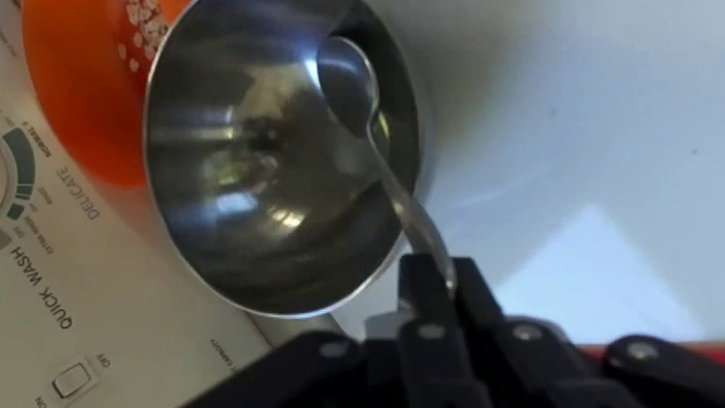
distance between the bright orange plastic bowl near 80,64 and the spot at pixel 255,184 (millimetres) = 138
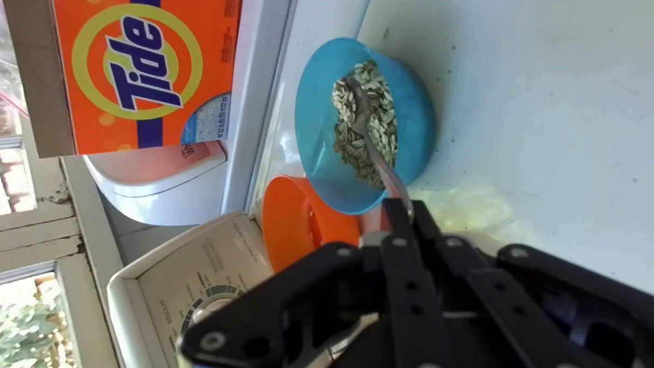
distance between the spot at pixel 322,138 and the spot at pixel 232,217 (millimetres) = 234
